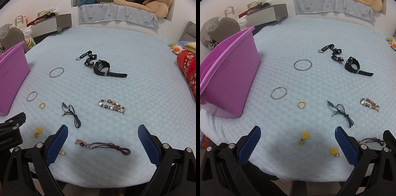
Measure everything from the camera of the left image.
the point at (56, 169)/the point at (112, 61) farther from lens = the point at (112, 61)
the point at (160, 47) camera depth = 66.9 cm
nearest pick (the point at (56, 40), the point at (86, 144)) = the point at (86, 144)
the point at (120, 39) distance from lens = 65.8 cm
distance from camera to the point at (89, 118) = 25.2 cm
